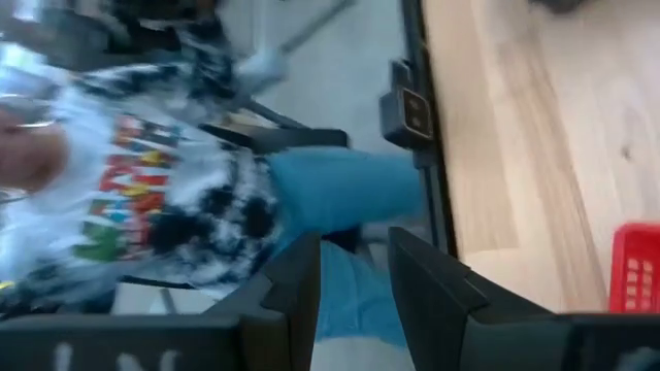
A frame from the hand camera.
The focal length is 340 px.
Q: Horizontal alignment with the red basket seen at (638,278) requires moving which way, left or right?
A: Right.
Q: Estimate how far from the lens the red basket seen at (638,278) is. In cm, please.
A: About 17.6 cm.
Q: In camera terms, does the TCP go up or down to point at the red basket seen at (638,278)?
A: Down.
